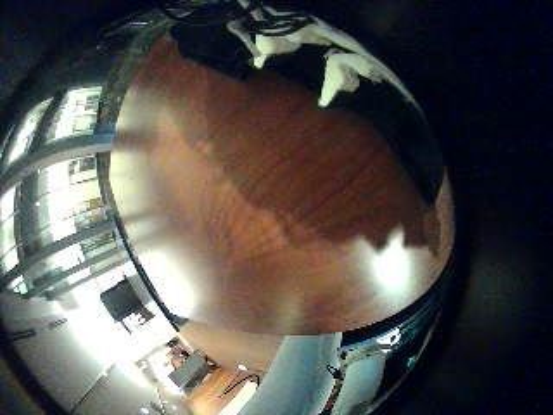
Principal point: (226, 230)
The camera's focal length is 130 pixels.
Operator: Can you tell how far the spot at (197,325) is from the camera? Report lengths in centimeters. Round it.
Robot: 242 cm.
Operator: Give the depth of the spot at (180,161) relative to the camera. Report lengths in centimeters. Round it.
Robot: 13 cm.
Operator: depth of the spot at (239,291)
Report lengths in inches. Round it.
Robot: 5 in.
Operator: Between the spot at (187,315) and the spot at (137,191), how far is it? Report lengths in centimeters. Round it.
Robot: 32 cm.
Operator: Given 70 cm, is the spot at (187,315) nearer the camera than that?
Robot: Yes.
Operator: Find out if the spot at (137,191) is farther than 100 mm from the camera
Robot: Yes.
